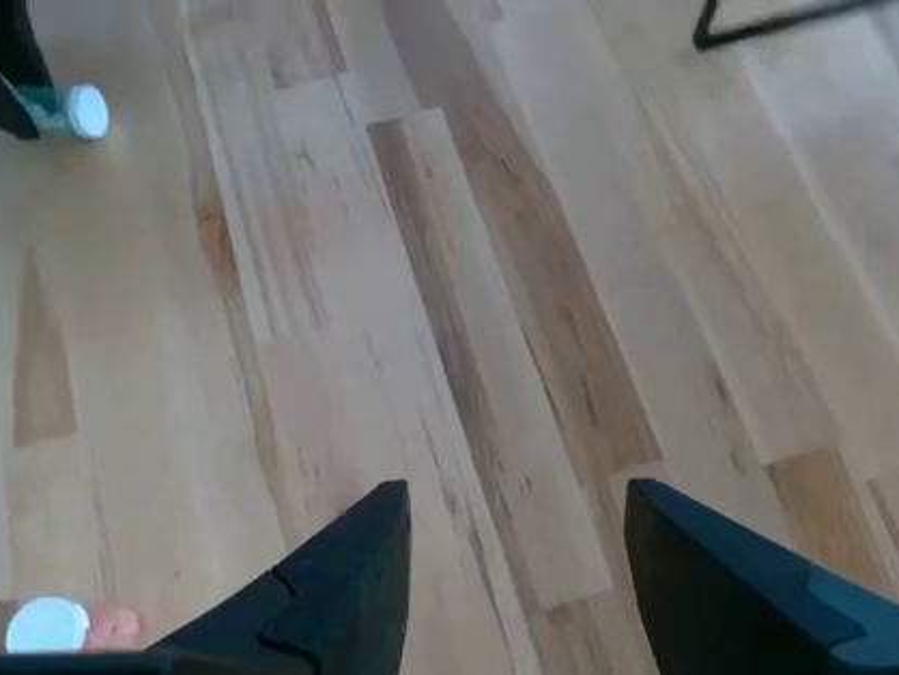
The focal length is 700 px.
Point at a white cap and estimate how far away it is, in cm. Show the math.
Position in the image: (50, 624)
Opposite edges: (9, 625), (89, 625)
Size in the image = 89 - 9 = 80 px
Actual size ≈ 2.7 cm
Distance from the camera = focal length × actual size / size in the image = 700 × 2.7 / 80 = 23.6 cm
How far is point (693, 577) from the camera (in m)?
0.082
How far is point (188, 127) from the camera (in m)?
0.394
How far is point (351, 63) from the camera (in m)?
0.408
